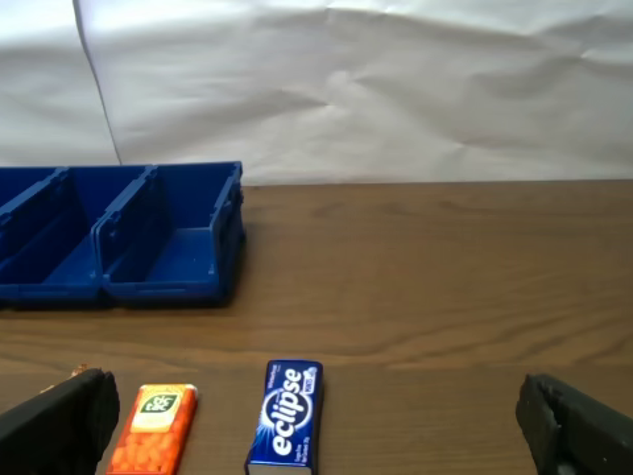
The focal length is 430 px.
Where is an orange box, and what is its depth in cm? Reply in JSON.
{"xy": [149, 446], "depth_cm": 25.1}
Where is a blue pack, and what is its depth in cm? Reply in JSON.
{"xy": [285, 443], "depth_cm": 24.8}
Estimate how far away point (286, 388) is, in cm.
28.2
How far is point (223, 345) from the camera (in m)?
0.348
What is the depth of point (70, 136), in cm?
57.6
